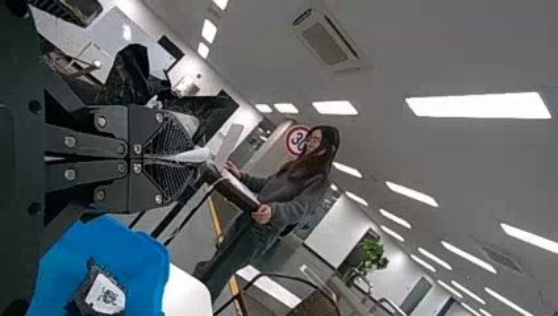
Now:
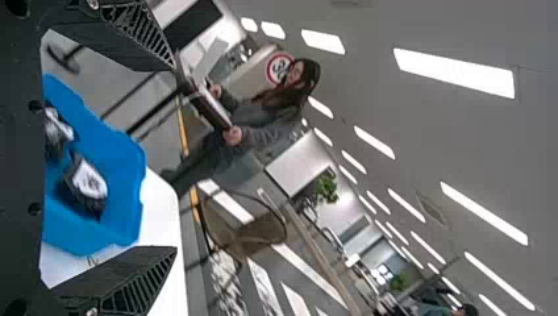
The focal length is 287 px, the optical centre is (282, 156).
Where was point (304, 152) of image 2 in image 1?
[340, 217]
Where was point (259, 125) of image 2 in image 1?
[288, 198]
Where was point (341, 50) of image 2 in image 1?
[353, 112]
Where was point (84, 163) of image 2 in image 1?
[101, 276]
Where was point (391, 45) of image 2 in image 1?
[402, 96]
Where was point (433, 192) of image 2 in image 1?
[496, 237]
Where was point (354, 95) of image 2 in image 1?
[378, 150]
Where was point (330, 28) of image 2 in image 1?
[339, 95]
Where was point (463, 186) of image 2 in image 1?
[529, 223]
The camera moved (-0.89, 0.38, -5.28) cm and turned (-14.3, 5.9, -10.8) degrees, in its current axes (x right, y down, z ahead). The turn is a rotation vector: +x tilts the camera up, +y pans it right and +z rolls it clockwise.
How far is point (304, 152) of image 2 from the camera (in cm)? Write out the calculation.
Same point in image 1: (340, 217)
Lens distortion: small
Without the rotation = (340, 217) rotated by (14.3, -5.9, 10.8) degrees = (303, 151)
Disparity in x = 303 - 304 = -1 px, too small to triangulate
Estimated depth ≈ 804.0 cm
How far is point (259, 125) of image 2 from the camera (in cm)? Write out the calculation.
Same point in image 1: (288, 198)
Lens distortion: small
Without the rotation = (288, 198) rotated by (14.3, -5.9, 10.8) degrees = (257, 124)
Disparity in x = 257 - 259 = -2 px, too small to triangulate
Estimated depth ≈ 170.7 cm
